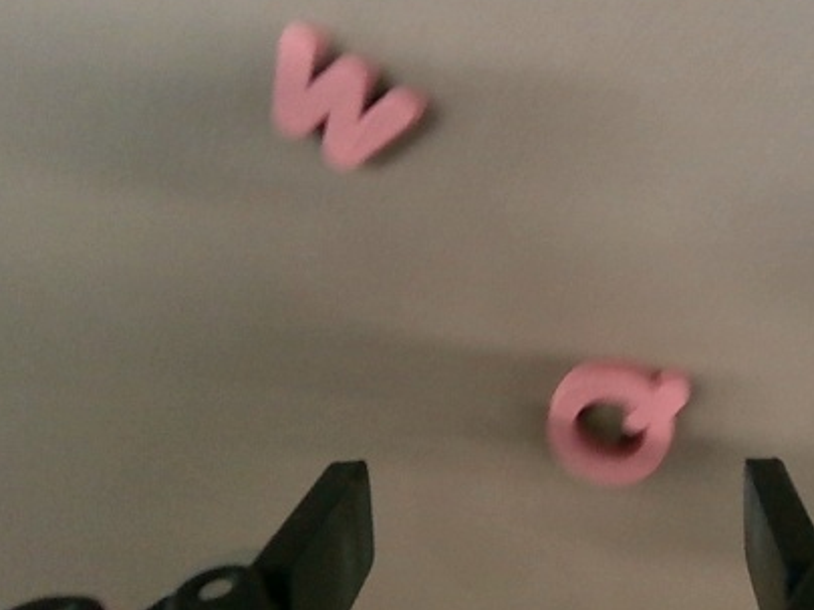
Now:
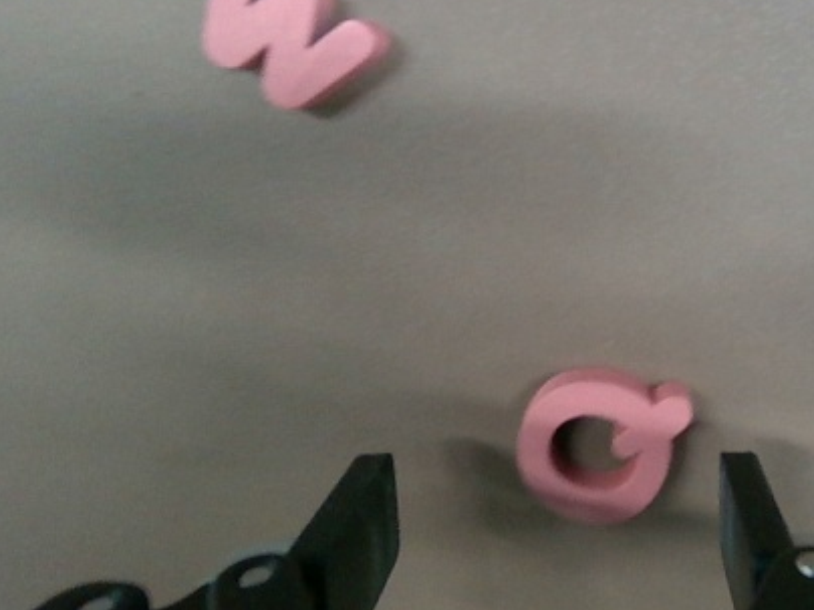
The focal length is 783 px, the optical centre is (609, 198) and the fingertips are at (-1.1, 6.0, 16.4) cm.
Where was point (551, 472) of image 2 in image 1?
[574, 446]
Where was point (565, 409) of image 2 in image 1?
[583, 396]
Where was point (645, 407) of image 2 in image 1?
[651, 390]
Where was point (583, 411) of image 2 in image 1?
[598, 396]
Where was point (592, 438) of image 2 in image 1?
[607, 416]
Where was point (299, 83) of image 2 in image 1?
[354, 146]
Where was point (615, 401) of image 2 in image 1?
[625, 387]
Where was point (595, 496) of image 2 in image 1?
[611, 463]
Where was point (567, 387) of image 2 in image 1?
[584, 377]
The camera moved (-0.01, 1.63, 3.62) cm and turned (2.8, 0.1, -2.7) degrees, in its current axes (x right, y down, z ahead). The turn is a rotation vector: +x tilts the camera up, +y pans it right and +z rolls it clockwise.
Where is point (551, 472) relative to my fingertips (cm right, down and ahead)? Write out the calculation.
In image 1: (574, 446)
Lens distortion: small
Corrected for the turn = (574, 446) rotated by (-2.8, -0.1, 2.7) degrees = (559, 487)
Disparity in y = 487 - 472 = 15 px
Pixels from centre = 487 - 198 = 289 px
Depth = (focal length · move down - pixels from centre · move ahead) / disparity = (783 · 1.63 - 289 · 3.62) / 15 = (1276.29 - 1046.18) / 15 = 230.11 / 15 = 15.3 cm
Right of the camera = (x - centre x) · depth / focal length = (551 - 609) · 15.3 / 783 = -1.1 cm
Down from the camera = (y - centre y) · depth / focal length = (472 - 198) · 15.3 / 783 = 5.4 cm
Offset = (right, down, depth) - fingertips = (-1.1, 5.4, 15.3) - (-1.1, 6.0, 16.4) = (0.0, -0.6, -1.1) cm
Would the fingertips close on that exact spot? yes
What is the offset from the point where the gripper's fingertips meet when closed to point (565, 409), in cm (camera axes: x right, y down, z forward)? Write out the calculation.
In image 1: (583, 396)
Lens distortion: small
Corrected for the turn = (583, 396) rotated by (-2.8, -0.1, 2.7) degrees = (571, 436)
Disparity in y = 436 - 409 = 27 px
Pixels from centre = 436 - 198 = 238 px
Depth = (focal length · move down - pixels from centre · move ahead) / disparity = (783 · 1.63 - 238 · 3.62) / 27 = (1276.29 - 861.56) / 27 = 414.73 / 27 = 15.4 cm
Right of the camera = (x - centre x) · depth / focal length = (565 - 609) · 15.4 / 783 = -0.9 cm
Down from the camera = (y - centre y) · depth / focal length = (409 - 198) · 15.4 / 783 = 4.1 cm
Offset = (right, down, depth) - fingertips = (-0.9, 4.1, 15.4) - (-1.1, 6.0, 16.4) = (0.2, -1.9, -1.0) cm
Would the fingertips close on that exact spot? no
